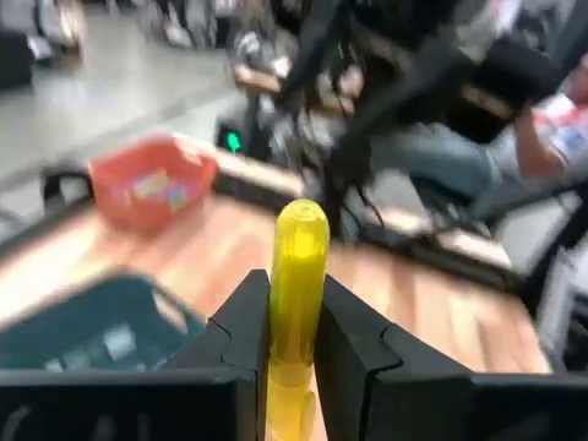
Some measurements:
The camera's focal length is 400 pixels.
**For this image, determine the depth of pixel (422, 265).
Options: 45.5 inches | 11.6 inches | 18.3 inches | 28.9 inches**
28.9 inches

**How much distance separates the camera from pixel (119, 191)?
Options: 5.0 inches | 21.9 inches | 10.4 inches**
21.9 inches

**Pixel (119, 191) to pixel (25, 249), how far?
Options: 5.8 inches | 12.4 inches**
5.8 inches

